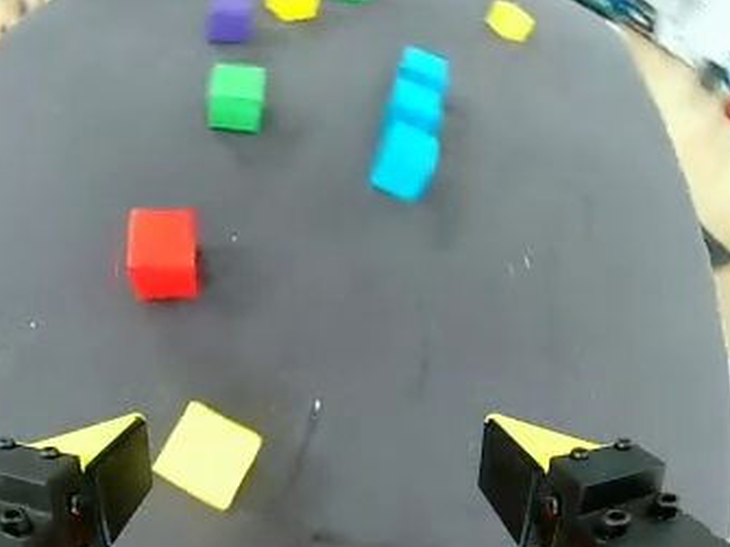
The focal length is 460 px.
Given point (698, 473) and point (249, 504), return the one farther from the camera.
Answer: Point (698, 473)
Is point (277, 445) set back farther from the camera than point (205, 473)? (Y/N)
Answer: Y
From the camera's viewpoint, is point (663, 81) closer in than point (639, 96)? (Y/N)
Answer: N
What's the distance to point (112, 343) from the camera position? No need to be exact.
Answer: 0.18 m
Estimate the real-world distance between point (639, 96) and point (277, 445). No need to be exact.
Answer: 0.60 m
